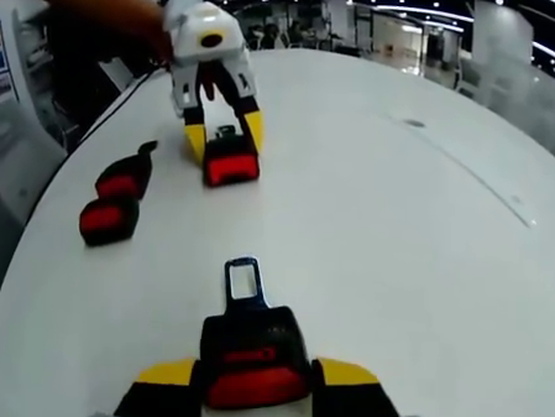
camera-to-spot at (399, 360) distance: 4.5 inches
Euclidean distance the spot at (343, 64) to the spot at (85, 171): 38.0 inches
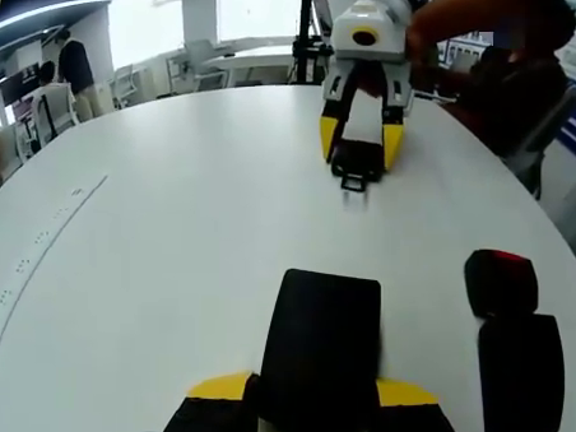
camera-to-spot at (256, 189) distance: 9.8 inches
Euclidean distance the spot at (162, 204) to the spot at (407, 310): 8.9 inches
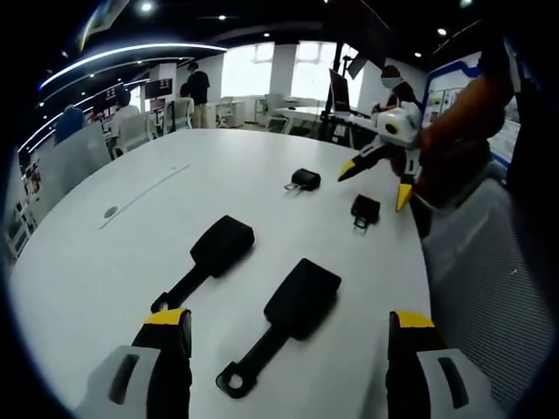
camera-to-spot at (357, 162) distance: 12.2 inches
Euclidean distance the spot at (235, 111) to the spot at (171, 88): 58.1 inches
